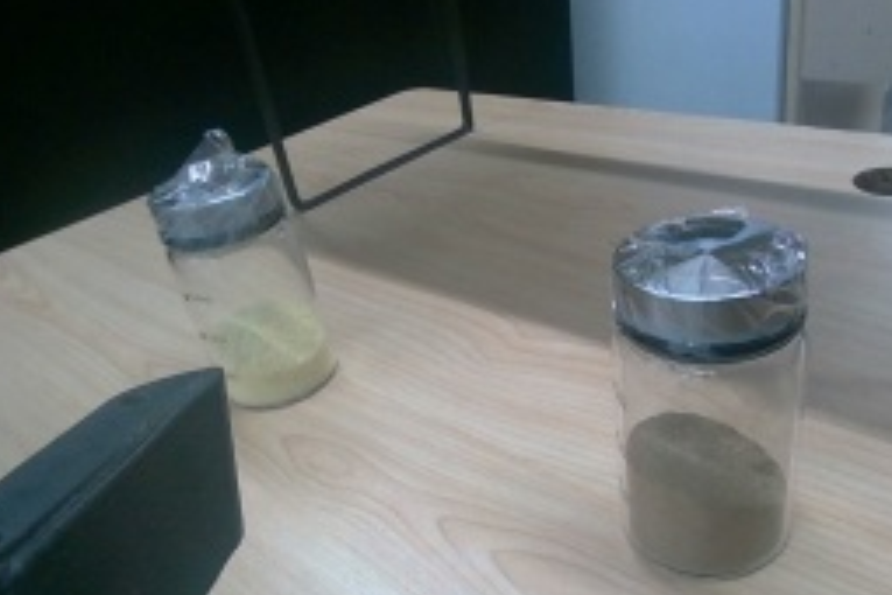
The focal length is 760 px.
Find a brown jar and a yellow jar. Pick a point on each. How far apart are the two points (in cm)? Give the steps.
Brown jar: at (704, 397), depth: about 22.6 cm
Yellow jar: at (236, 281), depth: about 35.4 cm
Offset in the image plane: about 19.4 cm
Depth offset = 35.4 - 22.6 = 12.8 cm
Total distance = sqrt(offset in the image plane^2 + depth offset^2) = sqrt(19.4^2 + 12.8^2) = 23.2 cm
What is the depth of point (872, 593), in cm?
26.1
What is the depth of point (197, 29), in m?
1.287
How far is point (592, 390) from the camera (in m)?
0.388
